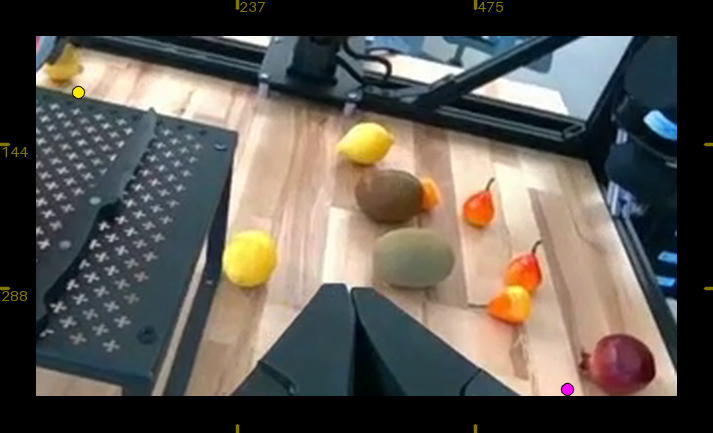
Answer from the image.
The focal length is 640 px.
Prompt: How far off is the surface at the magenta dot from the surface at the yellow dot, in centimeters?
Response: That's roughly 57.0 centimeters.

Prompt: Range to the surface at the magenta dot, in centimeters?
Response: Roughly 53.4 centimeters from the viewpoint.

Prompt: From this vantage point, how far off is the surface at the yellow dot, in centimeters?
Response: The depth is 68.2 centimeters.

